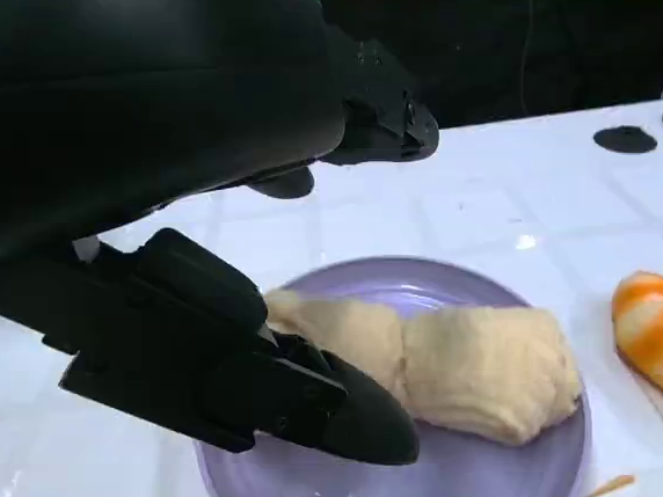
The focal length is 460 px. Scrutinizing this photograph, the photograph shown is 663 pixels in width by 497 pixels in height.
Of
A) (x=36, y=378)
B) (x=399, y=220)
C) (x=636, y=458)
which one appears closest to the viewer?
(x=636, y=458)

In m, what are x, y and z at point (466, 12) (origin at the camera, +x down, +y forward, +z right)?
(-0.372, 0.713, 0.212)

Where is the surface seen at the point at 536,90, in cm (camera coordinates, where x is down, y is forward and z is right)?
(-27.1, 77.1, 35.0)

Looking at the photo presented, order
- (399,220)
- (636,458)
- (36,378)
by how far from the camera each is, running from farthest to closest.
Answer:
(399,220)
(36,378)
(636,458)

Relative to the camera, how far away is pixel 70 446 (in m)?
0.265

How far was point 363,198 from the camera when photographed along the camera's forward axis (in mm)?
430

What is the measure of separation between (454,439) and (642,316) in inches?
5.03

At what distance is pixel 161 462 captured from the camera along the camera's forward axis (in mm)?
248

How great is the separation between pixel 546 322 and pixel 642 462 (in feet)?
0.263

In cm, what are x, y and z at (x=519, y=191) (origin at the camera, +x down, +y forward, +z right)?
(-5.1, 40.0, 16.7)

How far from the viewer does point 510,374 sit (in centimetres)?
20.0

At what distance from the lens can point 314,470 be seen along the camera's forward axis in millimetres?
224

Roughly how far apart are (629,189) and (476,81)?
454 mm

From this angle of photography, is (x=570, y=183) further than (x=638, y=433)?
Yes

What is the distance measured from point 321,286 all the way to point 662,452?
8.23 inches

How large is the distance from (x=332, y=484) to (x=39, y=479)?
0.164 metres

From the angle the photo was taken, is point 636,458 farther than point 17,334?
No

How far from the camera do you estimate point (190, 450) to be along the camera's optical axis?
25.1 centimetres

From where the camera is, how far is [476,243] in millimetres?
352

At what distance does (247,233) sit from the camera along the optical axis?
0.412 metres

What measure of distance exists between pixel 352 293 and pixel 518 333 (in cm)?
12.7

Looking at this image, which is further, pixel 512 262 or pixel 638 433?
pixel 512 262

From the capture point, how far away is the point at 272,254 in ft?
1.256
